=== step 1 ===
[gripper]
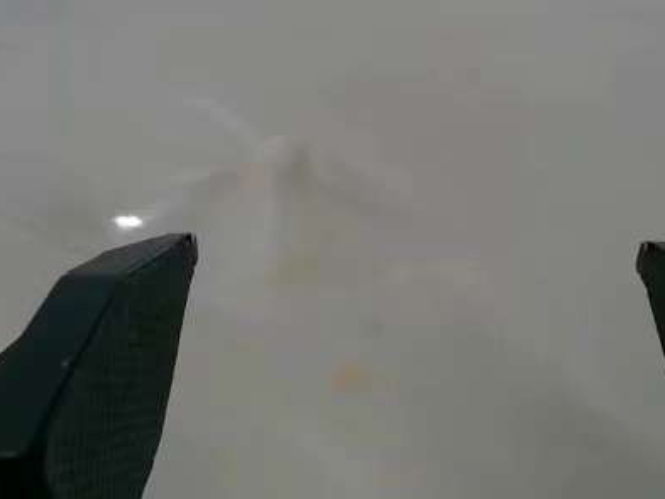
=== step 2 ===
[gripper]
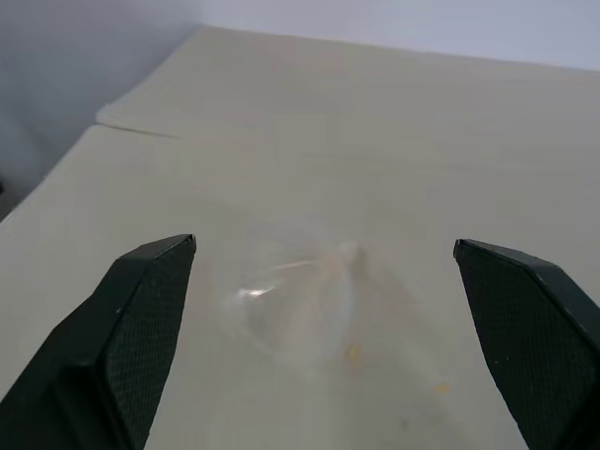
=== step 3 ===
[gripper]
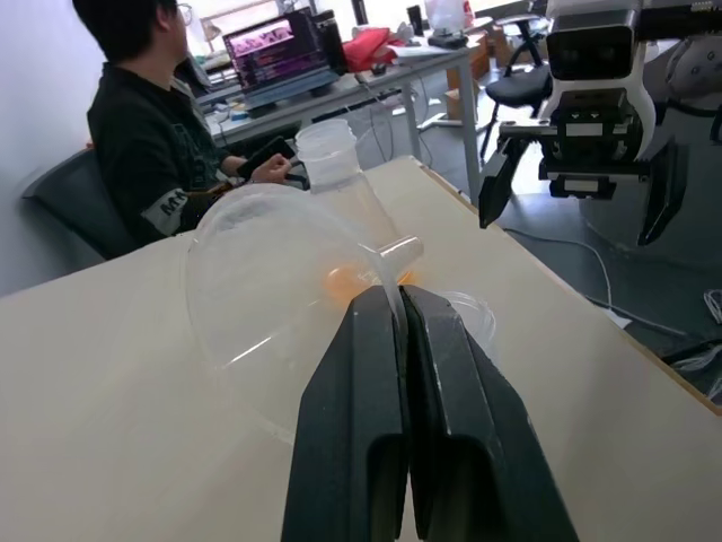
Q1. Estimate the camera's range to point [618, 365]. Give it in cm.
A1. Point [618, 365] sits about 29.9 centimeters away.

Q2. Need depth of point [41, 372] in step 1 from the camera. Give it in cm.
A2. It's 6.4 centimeters away.

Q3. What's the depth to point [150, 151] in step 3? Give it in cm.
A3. About 86.8 centimeters.

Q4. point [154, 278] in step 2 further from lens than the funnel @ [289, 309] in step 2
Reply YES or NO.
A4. NO

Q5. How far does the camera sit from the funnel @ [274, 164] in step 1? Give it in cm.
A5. It's about 25.6 centimeters away.

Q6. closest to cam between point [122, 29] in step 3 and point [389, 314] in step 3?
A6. It's point [389, 314] in step 3.

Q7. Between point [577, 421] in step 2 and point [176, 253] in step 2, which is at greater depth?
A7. I'd go with point [176, 253] in step 2.

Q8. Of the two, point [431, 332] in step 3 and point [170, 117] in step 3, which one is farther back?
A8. Point [170, 117] in step 3 is the more distant one.

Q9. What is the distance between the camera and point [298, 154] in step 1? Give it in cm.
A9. Approximately 26.0 centimeters.

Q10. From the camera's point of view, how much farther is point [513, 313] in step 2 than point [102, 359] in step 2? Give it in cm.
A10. 2.1 centimeters, approximately.

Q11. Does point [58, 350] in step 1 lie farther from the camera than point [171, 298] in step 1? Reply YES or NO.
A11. NO

